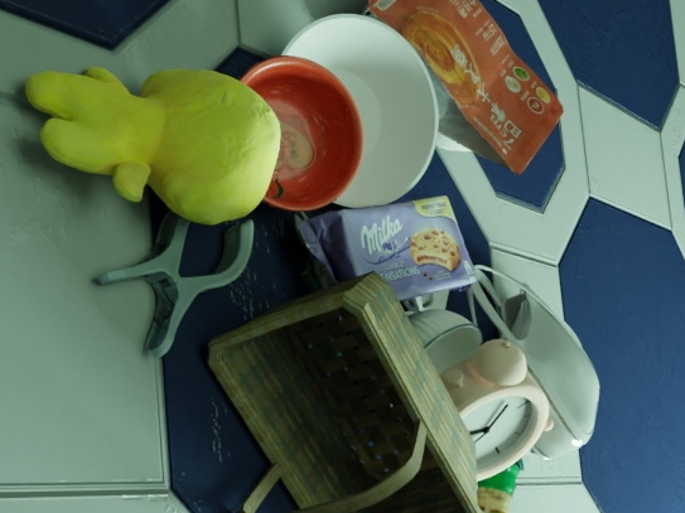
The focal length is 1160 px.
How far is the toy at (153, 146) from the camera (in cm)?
86.8
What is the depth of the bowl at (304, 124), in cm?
100.0
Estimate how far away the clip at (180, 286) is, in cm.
91.7
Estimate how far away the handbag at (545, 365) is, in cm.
129.3
